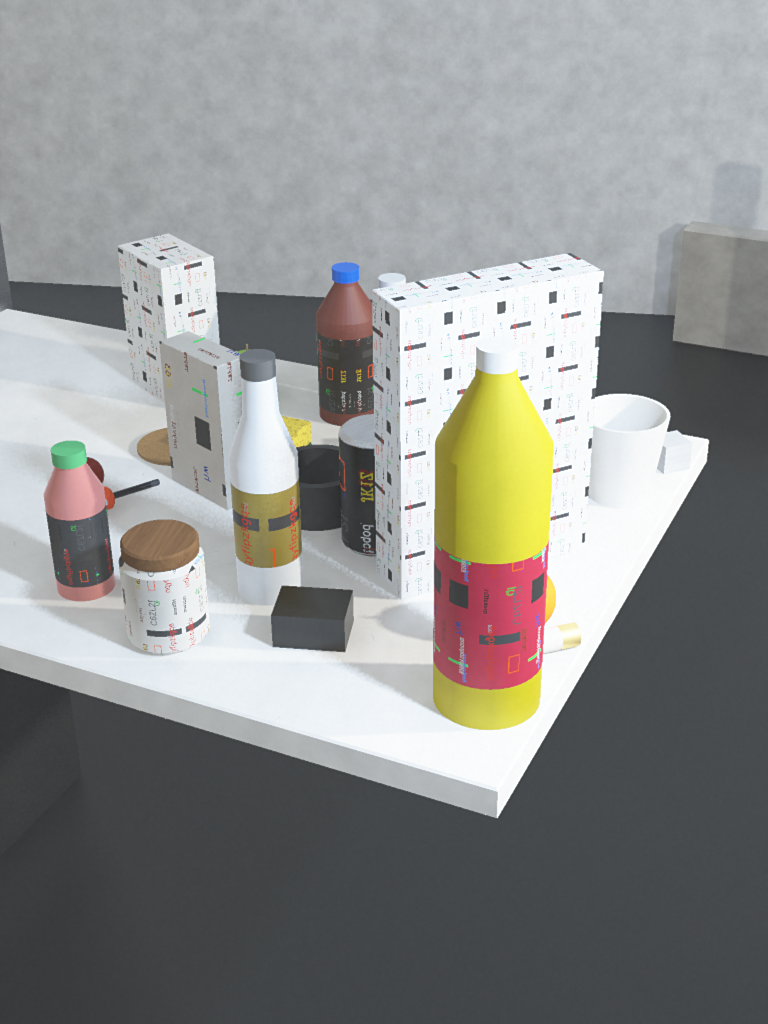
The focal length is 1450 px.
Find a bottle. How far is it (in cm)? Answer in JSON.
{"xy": [78, 526], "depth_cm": 127.4}
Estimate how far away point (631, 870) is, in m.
2.140
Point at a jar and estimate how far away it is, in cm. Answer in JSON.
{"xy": [163, 586], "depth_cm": 119.8}
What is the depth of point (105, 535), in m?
1.298
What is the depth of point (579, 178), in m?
3.858
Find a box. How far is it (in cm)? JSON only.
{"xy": [164, 301], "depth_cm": 159.2}
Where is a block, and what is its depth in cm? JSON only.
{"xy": [312, 618], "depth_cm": 122.6}
